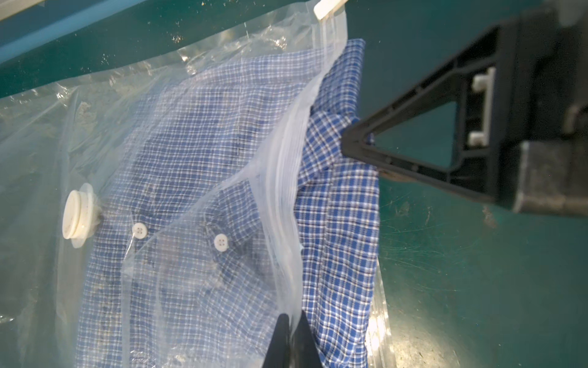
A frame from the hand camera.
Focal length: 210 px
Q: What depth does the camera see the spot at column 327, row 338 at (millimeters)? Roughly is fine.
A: 124 millimeters
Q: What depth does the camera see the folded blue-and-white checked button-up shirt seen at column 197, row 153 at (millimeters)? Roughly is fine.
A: 203 millimeters
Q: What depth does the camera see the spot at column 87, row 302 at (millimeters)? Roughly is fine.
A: 205 millimeters
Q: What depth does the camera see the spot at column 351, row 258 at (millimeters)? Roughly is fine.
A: 126 millimeters
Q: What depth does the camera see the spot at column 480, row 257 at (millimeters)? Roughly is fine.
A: 195 millimeters
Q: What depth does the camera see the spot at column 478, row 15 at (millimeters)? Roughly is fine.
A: 229 millimeters
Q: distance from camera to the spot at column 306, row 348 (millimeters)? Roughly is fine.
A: 69 millimeters
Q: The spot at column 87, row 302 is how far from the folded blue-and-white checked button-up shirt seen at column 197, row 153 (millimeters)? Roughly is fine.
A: 179 millimeters
